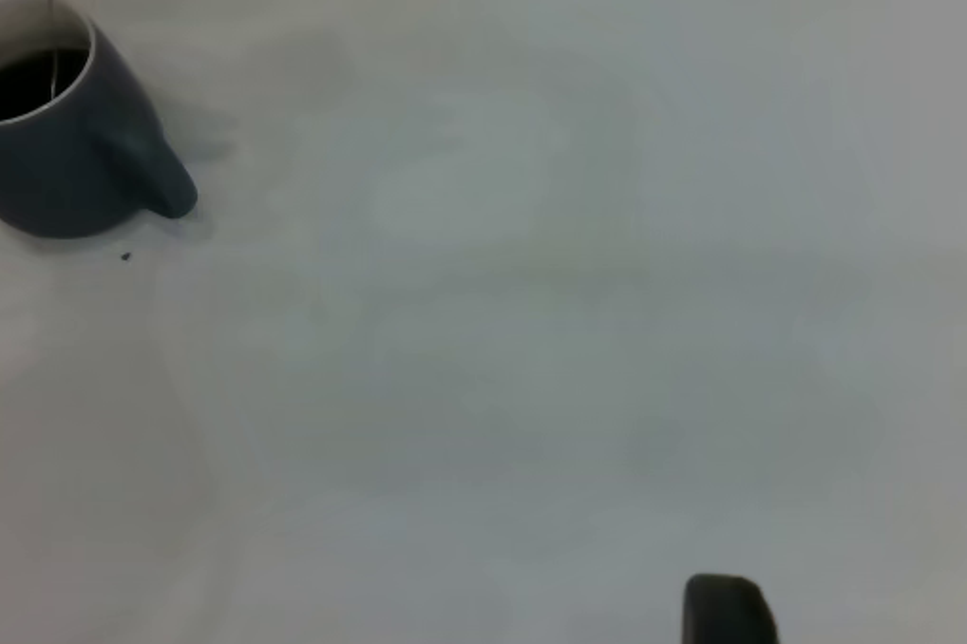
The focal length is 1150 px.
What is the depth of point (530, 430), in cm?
46.7
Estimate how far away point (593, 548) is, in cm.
44.3
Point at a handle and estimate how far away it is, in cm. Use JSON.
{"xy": [141, 158], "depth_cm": 48.3}
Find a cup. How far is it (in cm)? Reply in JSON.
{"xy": [65, 168], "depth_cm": 47.6}
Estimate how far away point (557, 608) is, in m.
0.432
